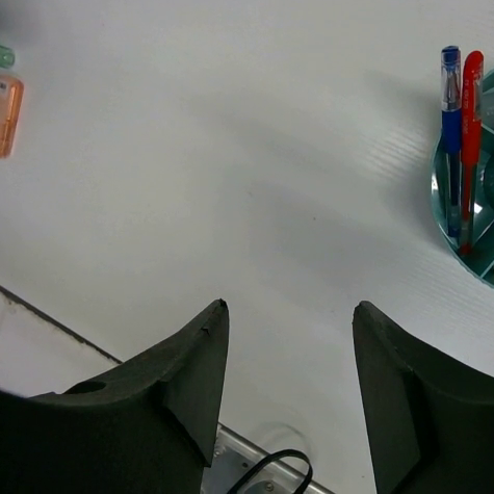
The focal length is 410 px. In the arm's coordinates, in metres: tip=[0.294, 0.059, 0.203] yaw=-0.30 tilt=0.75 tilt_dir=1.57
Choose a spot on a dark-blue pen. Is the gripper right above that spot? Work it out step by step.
Dark-blue pen: at (451, 101)
Going straight down, the gripper lands at: (359, 238)
Gap right in the image ≈ 0.061 m
Gap up in the image ≈ 0.090 m
Image right, in the arm's axes = (cos(yaw), sin(yaw)) = (cos(-0.30), sin(-0.30)) = (0.955, -0.296)
Image up, in the arm's axes = (-sin(yaw), cos(yaw)) = (0.296, 0.955)
Move = gap right * image right + gap up * image up = 0.061 * (0.955, -0.296) + 0.090 * (0.296, 0.955) = (0.085, 0.068) m
Target = tip + move = (0.294, 0.059) + (0.085, 0.068) = (0.379, 0.127) m
Length of the move = sqrt(0.085^2 + 0.068^2) = 0.109 m
Lined up (within 0.02 m)? 0.109 >= 0.02, so no
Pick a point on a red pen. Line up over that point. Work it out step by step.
Red pen: at (472, 77)
Going straight down, the gripper lands at: (359, 238)
Gap right in the image ≈ 0.071 m
Gap up in the image ≈ 0.100 m
Image right, in the arm's axes = (cos(yaw), sin(yaw)) = (cos(-0.30), sin(-0.30)) = (0.955, -0.296)
Image up, in the arm's axes = (-sin(yaw), cos(yaw)) = (0.296, 0.955)
Move = gap right * image right + gap up * image up = 0.071 * (0.955, -0.296) + 0.100 * (0.296, 0.955) = (0.097, 0.074) m
Target = tip + move = (0.294, 0.059) + (0.097, 0.074) = (0.391, 0.133) m
Length of the move = sqrt(0.097^2 + 0.074^2) = 0.122 m
Lined up to begin with (within 0.02 m)? 0.122 >= 0.02, so no
